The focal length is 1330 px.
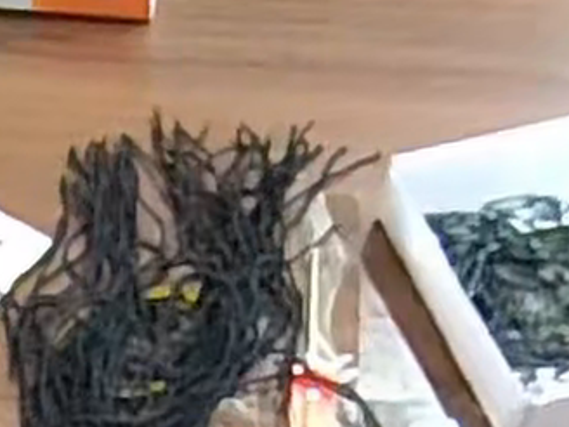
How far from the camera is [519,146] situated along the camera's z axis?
49.0 centimetres

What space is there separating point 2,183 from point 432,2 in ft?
0.659

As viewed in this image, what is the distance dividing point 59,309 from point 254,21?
0.175m

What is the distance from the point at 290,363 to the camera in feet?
1.412

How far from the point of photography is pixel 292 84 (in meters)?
0.527

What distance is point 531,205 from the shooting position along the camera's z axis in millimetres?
482

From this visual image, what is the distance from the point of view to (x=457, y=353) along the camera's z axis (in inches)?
17.00

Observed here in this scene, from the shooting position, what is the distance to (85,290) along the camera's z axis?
17.47 inches

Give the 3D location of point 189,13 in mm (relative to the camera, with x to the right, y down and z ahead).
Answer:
(-40, -84, 558)

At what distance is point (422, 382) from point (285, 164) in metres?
0.101

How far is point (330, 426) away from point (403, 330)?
4.8cm

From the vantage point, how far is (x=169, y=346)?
42.2cm

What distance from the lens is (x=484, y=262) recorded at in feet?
1.520

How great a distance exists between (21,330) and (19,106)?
0.111 m

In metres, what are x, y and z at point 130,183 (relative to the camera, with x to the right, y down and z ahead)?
(-0.055, -0.011, 0.476)

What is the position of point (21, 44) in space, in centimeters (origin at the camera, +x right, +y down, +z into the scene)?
(-10.7, -7.0, 53.6)

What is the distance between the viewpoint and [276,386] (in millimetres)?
426
